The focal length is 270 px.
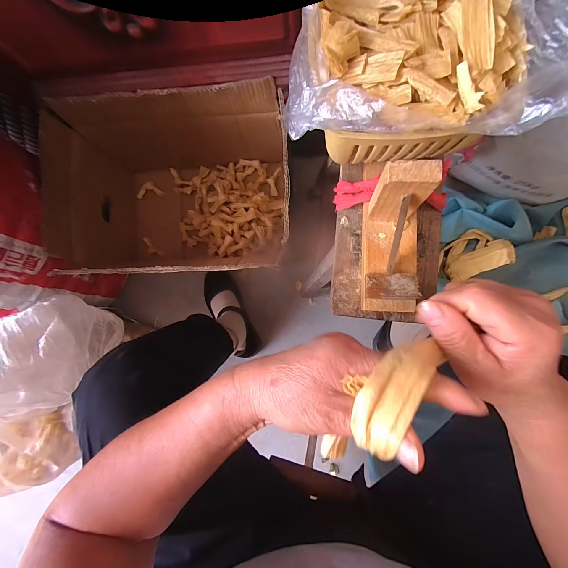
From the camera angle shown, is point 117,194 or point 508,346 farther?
point 117,194

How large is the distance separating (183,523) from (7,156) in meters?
0.580

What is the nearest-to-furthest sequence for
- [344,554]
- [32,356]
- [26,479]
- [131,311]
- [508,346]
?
[508,346] → [344,554] → [32,356] → [26,479] → [131,311]

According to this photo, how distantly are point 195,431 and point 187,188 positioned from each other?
0.651 m

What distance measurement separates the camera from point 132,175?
697mm

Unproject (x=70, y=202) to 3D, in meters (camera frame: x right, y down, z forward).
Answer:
(-0.432, -0.164, 0.542)

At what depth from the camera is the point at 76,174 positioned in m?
0.559

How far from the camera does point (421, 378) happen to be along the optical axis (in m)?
0.149

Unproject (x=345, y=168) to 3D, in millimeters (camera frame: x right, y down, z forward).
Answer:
(79, -149, 347)

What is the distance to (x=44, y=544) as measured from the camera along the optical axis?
19.5cm

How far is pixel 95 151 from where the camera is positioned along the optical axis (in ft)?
1.959

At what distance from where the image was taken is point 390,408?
0.480ft

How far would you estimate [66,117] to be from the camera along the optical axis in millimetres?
520

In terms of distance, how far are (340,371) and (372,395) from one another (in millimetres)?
22

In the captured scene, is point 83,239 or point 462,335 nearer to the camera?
point 462,335

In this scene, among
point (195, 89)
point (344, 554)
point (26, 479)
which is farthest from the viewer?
point (26, 479)

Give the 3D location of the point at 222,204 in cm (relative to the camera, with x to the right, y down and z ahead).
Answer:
(-14.9, -19.0, 64.5)

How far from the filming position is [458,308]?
176 mm

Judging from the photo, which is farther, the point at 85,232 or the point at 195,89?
the point at 85,232

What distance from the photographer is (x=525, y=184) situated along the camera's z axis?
20.85 inches

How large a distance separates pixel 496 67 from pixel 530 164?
35.9 cm

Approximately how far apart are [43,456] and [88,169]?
24.19 inches

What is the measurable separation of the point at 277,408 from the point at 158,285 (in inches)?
25.71
